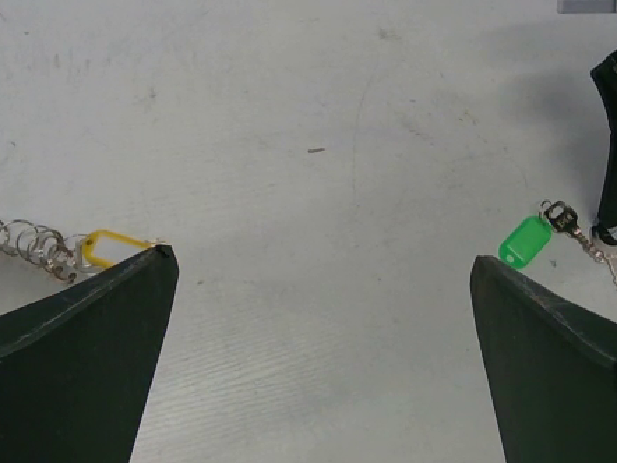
Query: Tell me the distance from the viewpoint to pixel <567, 195>.
Result: 40.0 centimetres
Query: Check whether pixel <83, 28> lies at a greater depth than pixel <134, 382>. True or false?
Result: True
Query: Pixel <80, 349>: less than 20 centimetres from camera? True or false?
Result: True
Query: Estimate how far from the lens pixel <247, 290> is.
Result: 34.8 centimetres
Query: Along the viewing direction, how far away is pixel <194, 202>?
Result: 36.6 centimetres
Query: If I'm looking through this camera, how far away is pixel <257, 180>?
Result: 37.7 centimetres
Query: Tell me how far it is between pixel <83, 28> and pixel <80, 349>.
Result: 37.6 centimetres
Query: Pixel <257, 180> and pixel <567, 195>: distance?
Result: 23.0 centimetres
